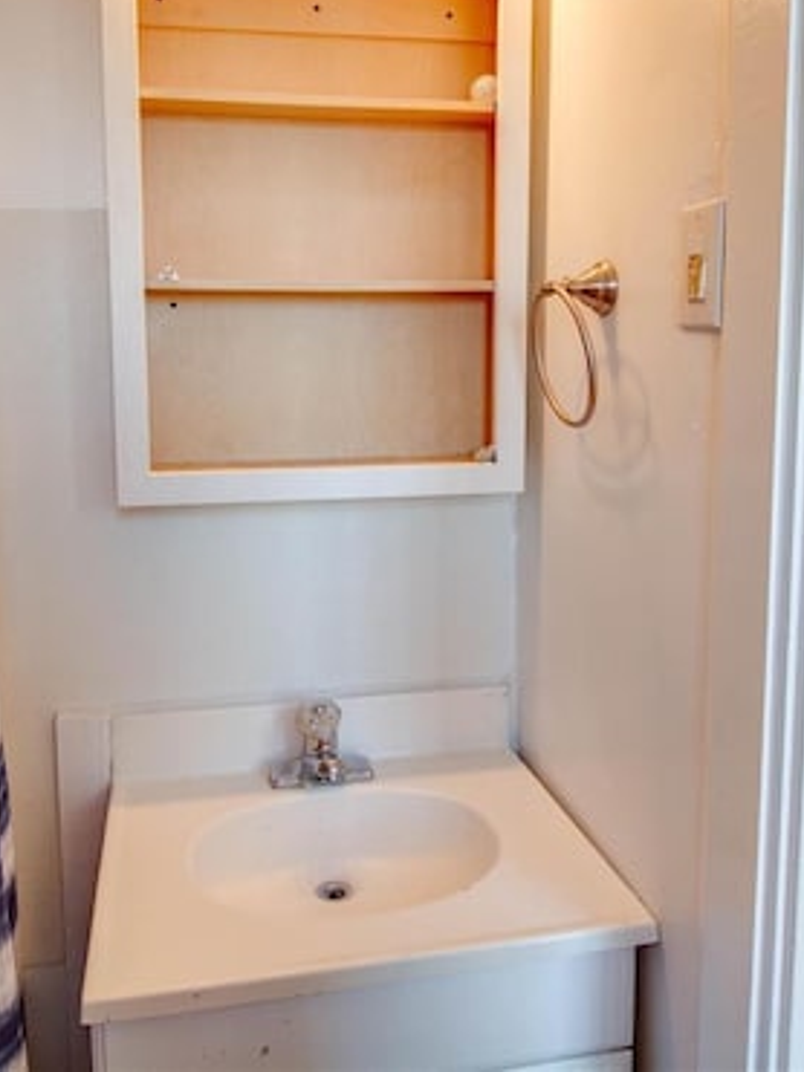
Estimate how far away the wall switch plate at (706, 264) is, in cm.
86.4
